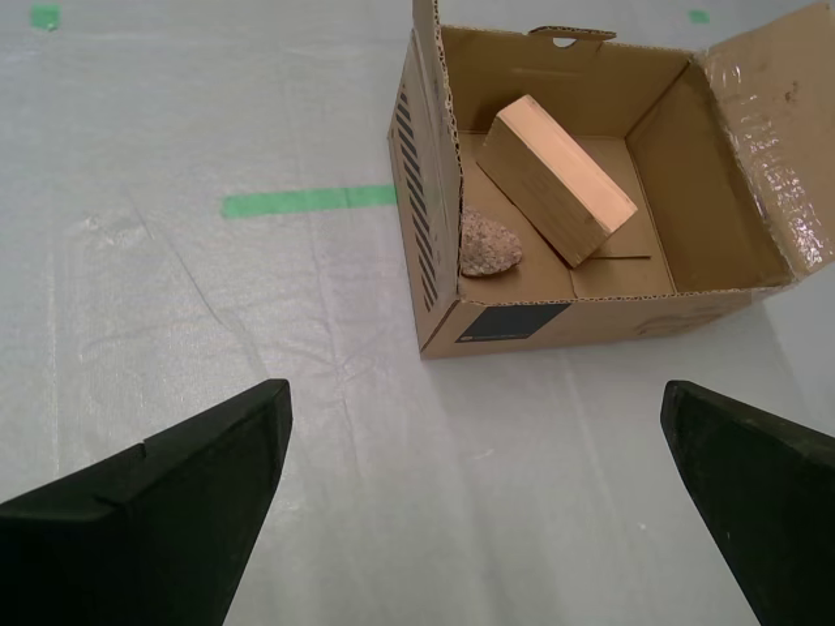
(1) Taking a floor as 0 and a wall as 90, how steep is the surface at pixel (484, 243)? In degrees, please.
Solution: 29 deg
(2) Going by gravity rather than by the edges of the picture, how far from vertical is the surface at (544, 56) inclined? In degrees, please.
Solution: 2 deg
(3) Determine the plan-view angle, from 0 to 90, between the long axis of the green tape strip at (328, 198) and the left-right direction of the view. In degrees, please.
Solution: 13 deg
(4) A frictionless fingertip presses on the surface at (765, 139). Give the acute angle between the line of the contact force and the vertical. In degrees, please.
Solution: 54 deg
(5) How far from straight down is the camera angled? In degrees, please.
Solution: 24 deg
